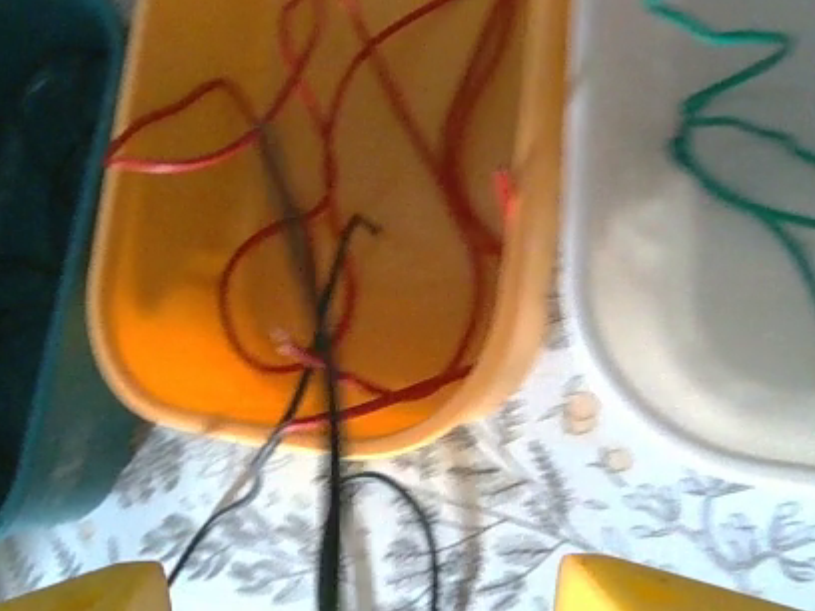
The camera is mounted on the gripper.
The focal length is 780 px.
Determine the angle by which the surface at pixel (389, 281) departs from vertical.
89 deg
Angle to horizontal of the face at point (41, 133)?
1 deg
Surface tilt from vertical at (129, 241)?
7 deg
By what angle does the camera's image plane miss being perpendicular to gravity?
28 deg
